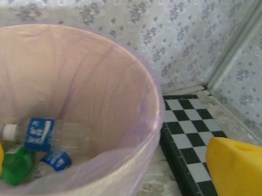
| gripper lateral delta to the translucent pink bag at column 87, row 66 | 27 mm to the left |
